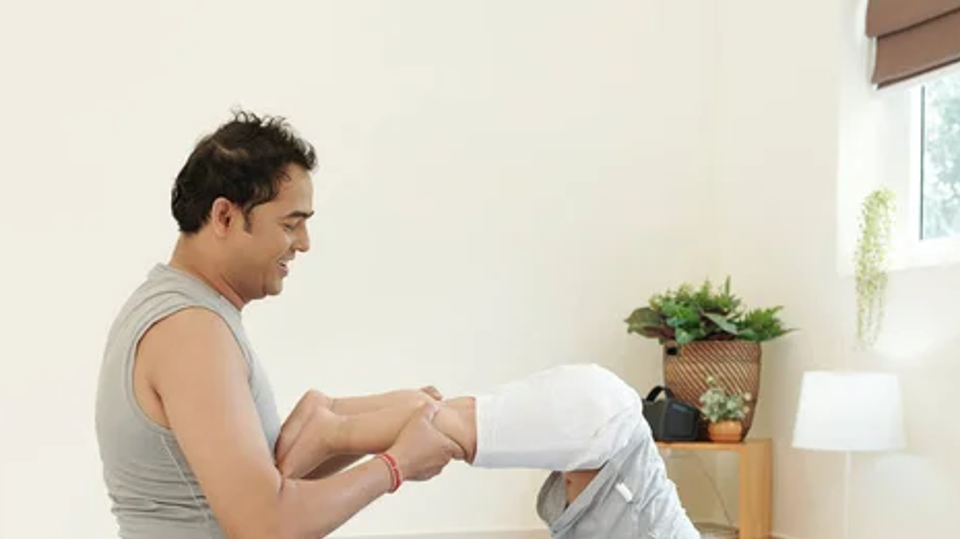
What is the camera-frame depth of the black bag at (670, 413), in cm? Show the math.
Opposite edges: (643, 414), (701, 414)
Physical span parallel to the image plane ~ 21.6 cm
Apparent span = 701 - 643 = 58 px
Focal length ~ 1230 px
Depth = focal length * physical span / apparent span = 1230 * 21.6 / 58 = 458.1 cm
